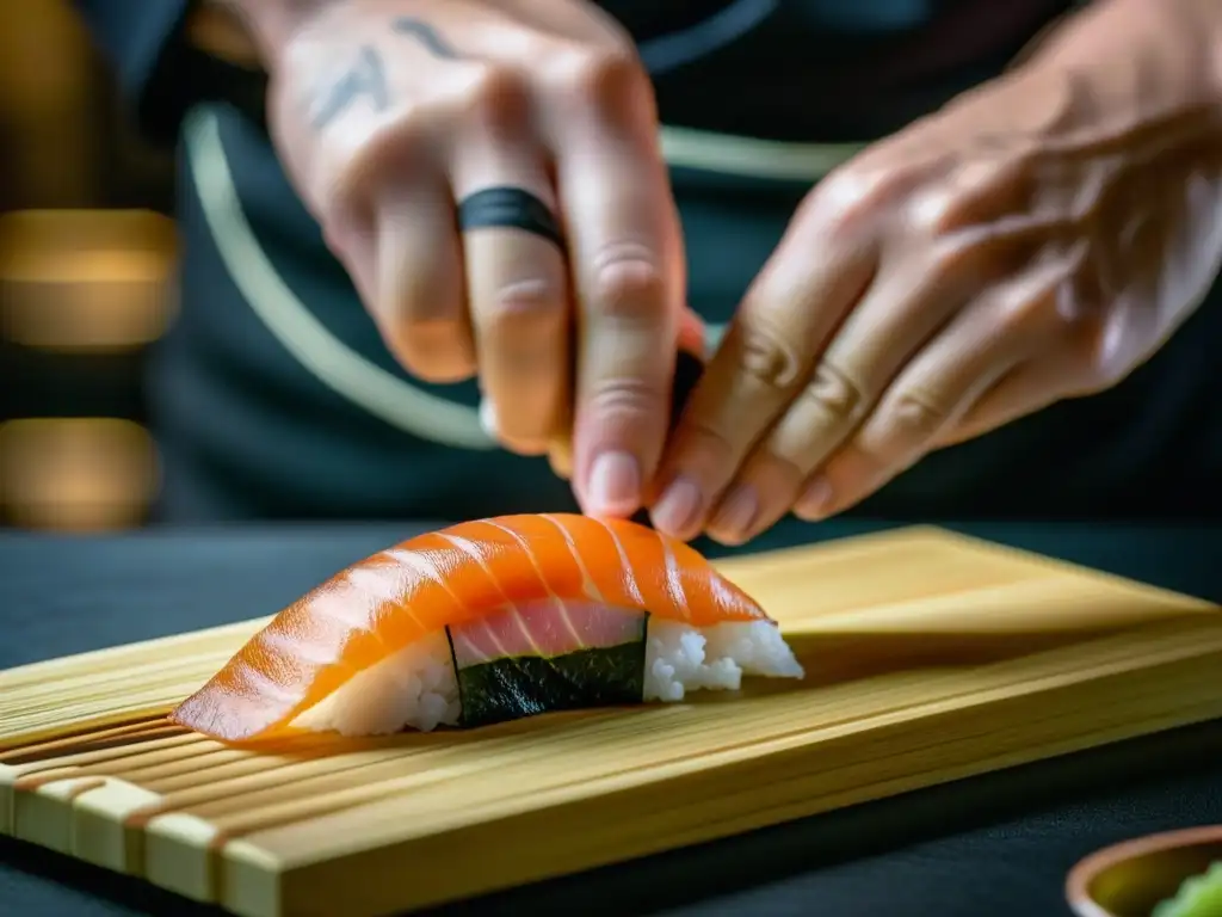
The black ring on finger near (508, 213) to the sushi rice near (439, 699), how far? Report lengths in m. A rough figure will do.
Roughly 0.10m

i need the depth for the nori strip
Report lengths in m. A rough figure will do.
Roughly 0.46m

How big is the sushi rice along its longest side? Report lengths in m. A rough figure will do.
Roughly 0.09m

How far is the black ring on finger from where the picture was taken? Report lengths in m. A rough figure will do.
Roughly 0.49m

Does the nigiri sushi near (494, 635) measure less than 0.02m from side to side?
No

Compute the real length of the nigiri sushi near (494, 635). Report lengths in m. A rough figure will do.
Roughly 0.11m

The sushi rice — depth? Report lengths in m. A rough figure will do.
Roughly 0.45m

